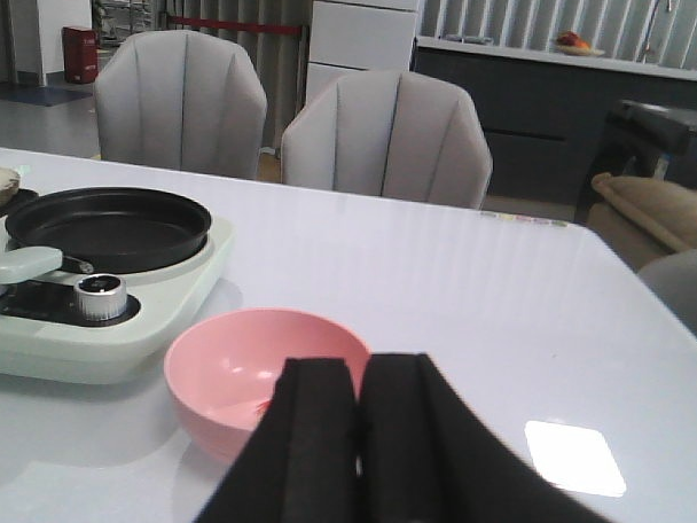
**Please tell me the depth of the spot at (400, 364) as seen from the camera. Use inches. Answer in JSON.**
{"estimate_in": 4.4}

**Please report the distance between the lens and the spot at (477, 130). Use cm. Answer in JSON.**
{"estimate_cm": 125.8}

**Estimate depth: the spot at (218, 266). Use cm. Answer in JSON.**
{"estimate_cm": 50.2}

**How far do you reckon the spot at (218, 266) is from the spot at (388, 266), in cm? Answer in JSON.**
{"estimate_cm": 23.4}

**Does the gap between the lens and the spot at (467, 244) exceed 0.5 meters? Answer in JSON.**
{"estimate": true}

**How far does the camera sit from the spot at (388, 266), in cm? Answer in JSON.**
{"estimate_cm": 66.9}

